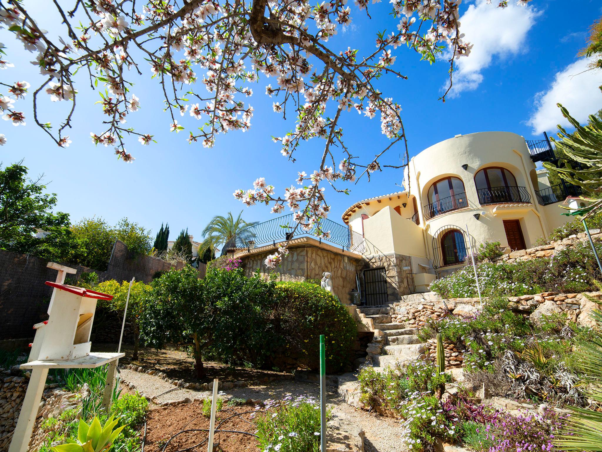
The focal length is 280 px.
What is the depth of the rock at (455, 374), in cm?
453.1
